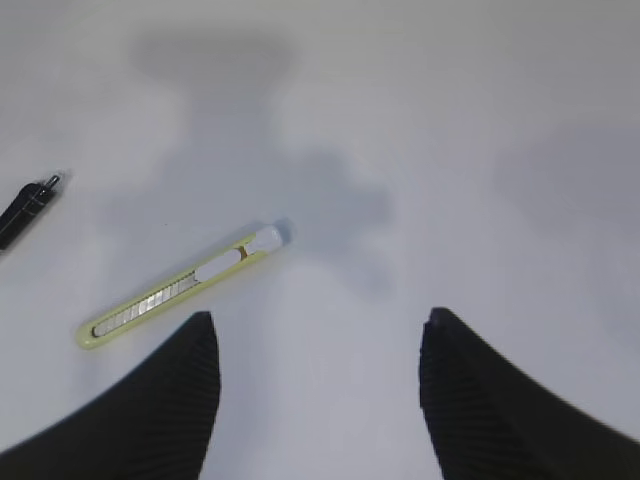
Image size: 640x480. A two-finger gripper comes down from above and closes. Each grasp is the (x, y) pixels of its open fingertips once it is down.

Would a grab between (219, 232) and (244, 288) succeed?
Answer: Yes

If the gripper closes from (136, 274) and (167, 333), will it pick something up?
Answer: Yes

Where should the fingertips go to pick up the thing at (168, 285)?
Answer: [[166, 259], [196, 316]]

